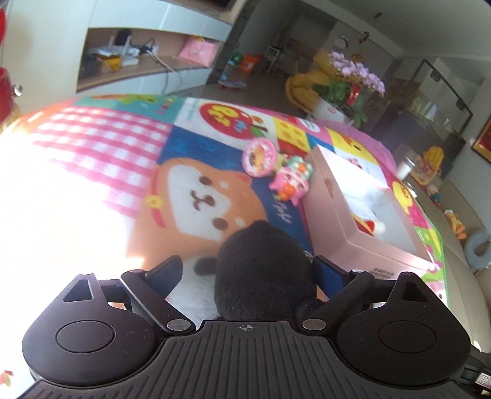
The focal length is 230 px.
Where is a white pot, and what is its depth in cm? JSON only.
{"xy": [322, 110], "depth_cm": 120.3}
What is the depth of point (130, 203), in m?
0.20
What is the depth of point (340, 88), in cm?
113.4
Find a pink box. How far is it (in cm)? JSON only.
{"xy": [369, 255], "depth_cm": 22.5}
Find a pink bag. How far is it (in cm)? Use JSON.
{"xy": [198, 52], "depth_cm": 179.4}
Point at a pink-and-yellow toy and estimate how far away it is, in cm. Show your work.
Position in the image: (290, 183)
Edge pixels: (278, 170), (307, 191)
Span in pixels = sqrt((307 - 278)^2 + (191 - 170)^2) = 36 px
True span ≈ 4.9 cm
Distance = focal length * true span / span in pixels = 230 * 4.9 / 36 = 31.3 cm
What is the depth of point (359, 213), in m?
0.36
